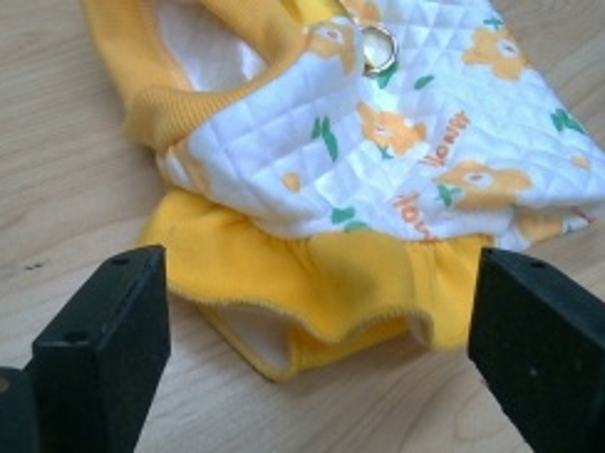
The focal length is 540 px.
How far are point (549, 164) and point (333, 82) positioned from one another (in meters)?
0.074

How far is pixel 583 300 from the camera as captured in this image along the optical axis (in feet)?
0.254

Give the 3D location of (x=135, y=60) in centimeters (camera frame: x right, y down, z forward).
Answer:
(-6.2, -6.1, 19.7)

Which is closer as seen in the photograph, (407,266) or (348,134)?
(407,266)

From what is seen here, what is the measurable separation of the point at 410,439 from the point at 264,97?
0.104 m

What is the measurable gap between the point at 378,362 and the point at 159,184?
96 mm

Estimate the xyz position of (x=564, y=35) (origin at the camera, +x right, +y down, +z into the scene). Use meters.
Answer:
(0.131, -0.096, 0.284)

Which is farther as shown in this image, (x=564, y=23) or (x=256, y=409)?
(x=564, y=23)

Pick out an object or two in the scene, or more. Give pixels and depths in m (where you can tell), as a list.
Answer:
- small metal ring (378, 50)
- yellow ruffled hem (328, 288): 0.142 m

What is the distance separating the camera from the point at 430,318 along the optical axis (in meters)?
0.124

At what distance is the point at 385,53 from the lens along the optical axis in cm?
22.9

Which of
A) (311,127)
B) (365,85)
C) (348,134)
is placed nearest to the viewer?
(311,127)

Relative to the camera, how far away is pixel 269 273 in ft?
0.503

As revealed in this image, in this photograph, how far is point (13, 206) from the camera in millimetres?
174

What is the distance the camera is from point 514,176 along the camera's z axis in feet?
0.554

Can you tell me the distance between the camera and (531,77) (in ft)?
0.681

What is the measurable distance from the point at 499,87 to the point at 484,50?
0.060 feet

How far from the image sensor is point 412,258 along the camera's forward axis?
154mm
